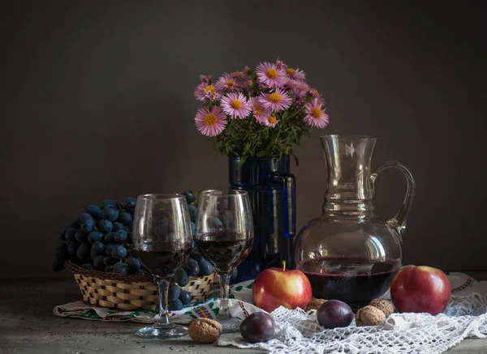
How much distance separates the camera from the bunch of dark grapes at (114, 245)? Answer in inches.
53.4 inches
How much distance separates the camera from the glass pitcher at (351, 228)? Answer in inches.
53.2 inches
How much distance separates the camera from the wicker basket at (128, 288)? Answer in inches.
52.7 inches
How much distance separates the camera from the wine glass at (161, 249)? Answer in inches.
48.4 inches
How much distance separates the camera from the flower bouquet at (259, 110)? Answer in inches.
56.8 inches
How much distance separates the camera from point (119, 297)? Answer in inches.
52.9 inches
